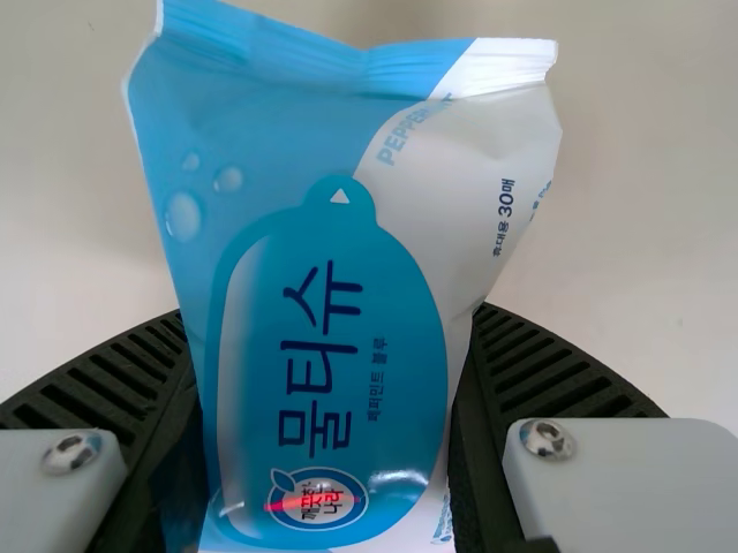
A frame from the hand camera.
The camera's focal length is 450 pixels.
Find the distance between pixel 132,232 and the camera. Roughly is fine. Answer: 6 in
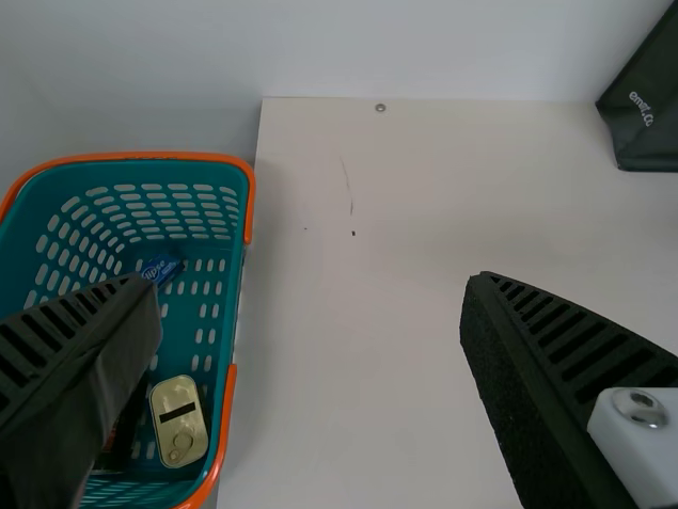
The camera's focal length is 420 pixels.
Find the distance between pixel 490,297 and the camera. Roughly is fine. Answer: 4 in
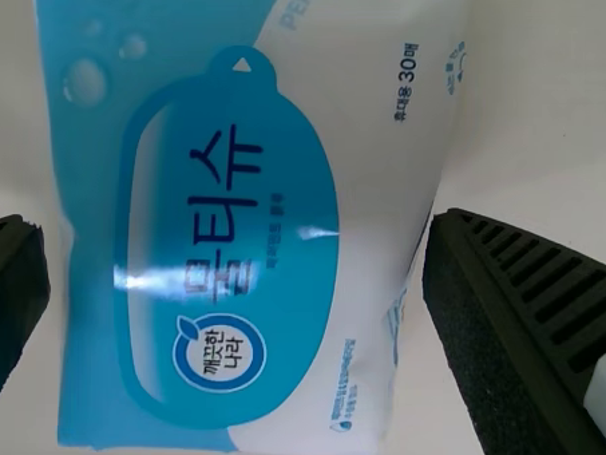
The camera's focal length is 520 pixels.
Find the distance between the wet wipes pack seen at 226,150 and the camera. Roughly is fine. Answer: 4 in
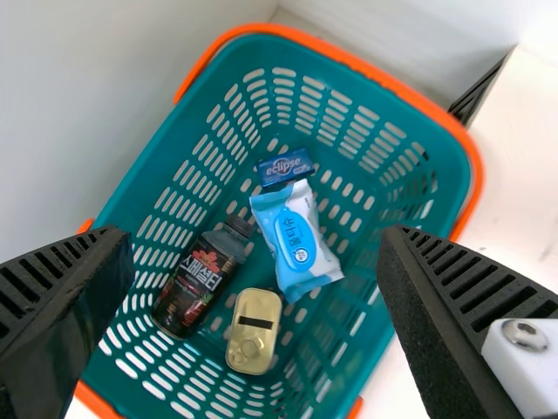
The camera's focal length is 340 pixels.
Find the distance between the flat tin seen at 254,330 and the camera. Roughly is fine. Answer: 16 in
